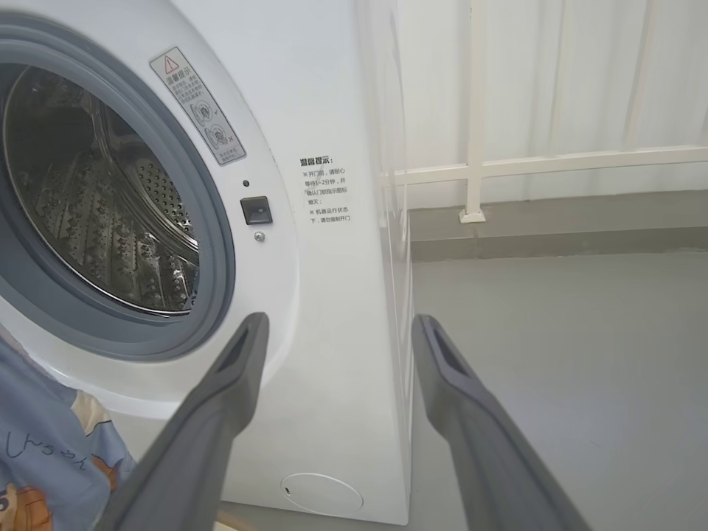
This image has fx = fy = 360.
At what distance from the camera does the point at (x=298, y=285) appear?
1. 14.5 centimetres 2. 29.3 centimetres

2

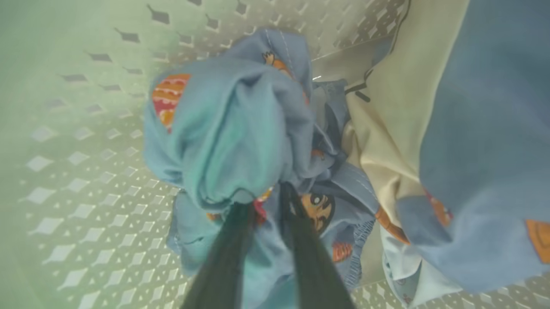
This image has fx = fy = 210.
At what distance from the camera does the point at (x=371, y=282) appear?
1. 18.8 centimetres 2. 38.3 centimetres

1

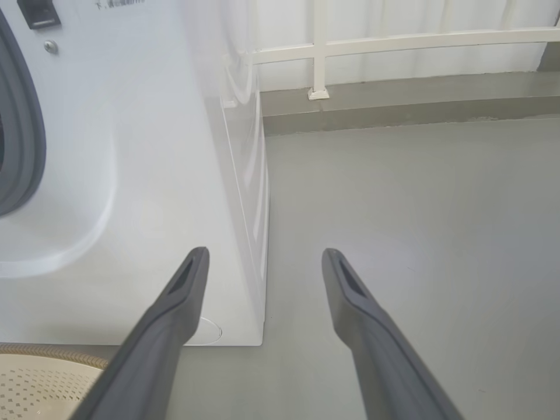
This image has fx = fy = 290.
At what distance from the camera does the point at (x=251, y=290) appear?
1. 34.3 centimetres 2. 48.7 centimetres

1

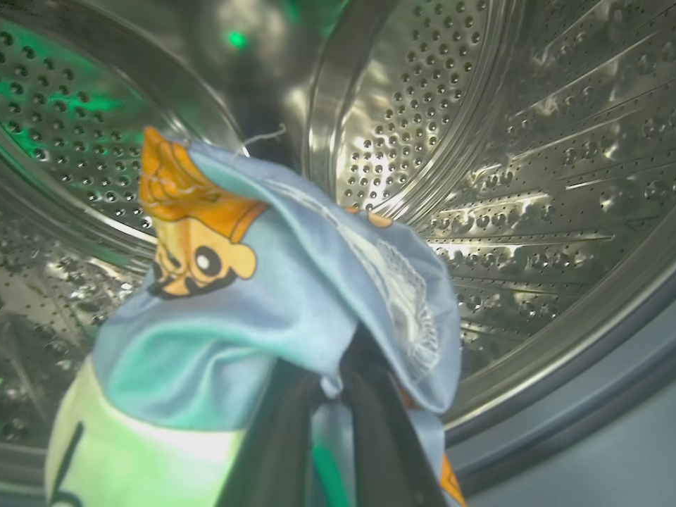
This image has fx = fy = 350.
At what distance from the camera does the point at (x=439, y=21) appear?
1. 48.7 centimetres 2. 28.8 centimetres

2

